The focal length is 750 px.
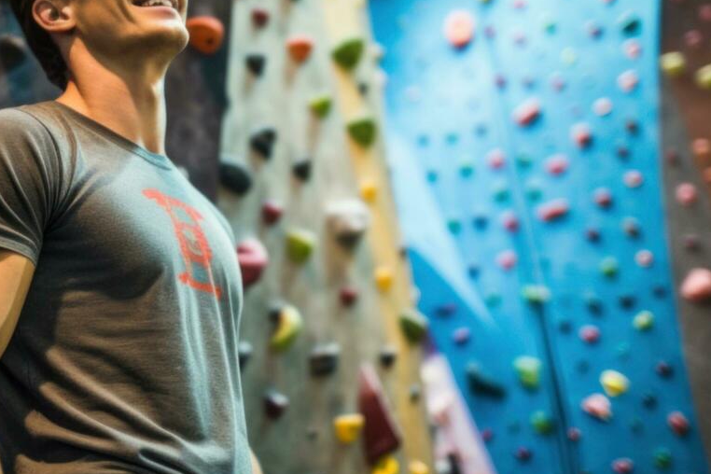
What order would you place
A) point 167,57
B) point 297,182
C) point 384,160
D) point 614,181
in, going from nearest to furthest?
point 167,57 < point 297,182 < point 384,160 < point 614,181

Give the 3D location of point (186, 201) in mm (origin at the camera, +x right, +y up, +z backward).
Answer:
(-241, 51, -1046)

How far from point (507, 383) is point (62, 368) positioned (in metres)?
3.89

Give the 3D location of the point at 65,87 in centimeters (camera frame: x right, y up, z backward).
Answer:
(-46, 24, -114)

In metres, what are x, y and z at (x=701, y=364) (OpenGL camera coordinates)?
(1.50, -0.54, -3.66)

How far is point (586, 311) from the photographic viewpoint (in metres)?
4.14

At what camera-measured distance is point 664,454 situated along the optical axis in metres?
3.76

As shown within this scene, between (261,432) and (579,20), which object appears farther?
(579,20)

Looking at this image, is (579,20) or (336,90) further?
(579,20)

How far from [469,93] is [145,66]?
4.00 metres

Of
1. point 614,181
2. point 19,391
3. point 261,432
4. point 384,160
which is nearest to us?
point 19,391

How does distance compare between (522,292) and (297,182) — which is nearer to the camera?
(297,182)

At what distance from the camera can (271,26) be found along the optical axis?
225 centimetres

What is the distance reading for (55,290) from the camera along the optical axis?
0.84 meters

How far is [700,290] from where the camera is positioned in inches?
144

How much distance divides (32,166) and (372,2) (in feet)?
17.4

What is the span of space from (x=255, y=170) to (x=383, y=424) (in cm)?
77

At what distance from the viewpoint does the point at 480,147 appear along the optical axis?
4785 millimetres

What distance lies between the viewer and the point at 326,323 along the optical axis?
7.01 ft

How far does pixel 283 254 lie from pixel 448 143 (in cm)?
308

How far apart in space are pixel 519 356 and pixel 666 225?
1099 millimetres

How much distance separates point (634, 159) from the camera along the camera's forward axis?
3978 millimetres

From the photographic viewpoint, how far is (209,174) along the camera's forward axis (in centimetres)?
184
